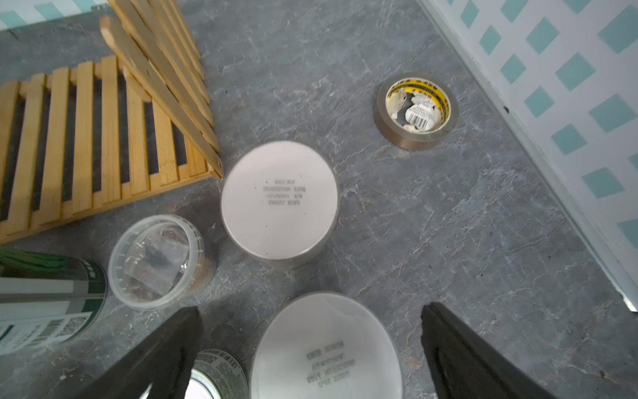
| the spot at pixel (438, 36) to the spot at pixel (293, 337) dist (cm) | 43.6 |
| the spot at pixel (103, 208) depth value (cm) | 24.9 |
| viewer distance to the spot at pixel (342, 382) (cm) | 13.4 |
